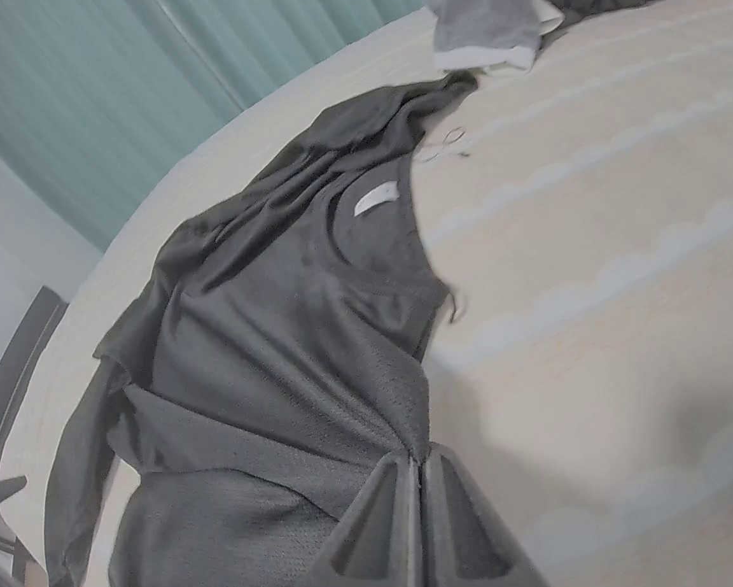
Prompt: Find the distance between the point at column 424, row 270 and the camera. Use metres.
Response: 0.16 metres.

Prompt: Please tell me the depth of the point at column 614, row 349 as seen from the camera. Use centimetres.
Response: 9 centimetres or so.

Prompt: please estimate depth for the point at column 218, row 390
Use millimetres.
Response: Roughly 182 millimetres from the viewpoint.

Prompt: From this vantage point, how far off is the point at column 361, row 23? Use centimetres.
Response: About 118 centimetres.

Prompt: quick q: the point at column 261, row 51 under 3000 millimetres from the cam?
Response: Yes

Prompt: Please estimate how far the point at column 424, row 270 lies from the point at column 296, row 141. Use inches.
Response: I get 9 inches.

